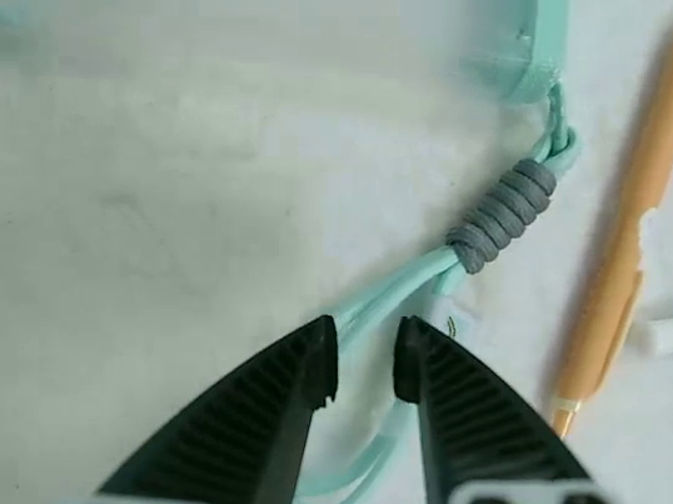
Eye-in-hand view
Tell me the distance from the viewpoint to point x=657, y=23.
7.2 inches
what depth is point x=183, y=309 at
7.1 inches
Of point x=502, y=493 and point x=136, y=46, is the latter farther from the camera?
Yep
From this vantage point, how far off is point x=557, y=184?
7.2 inches
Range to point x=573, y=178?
7.2 inches
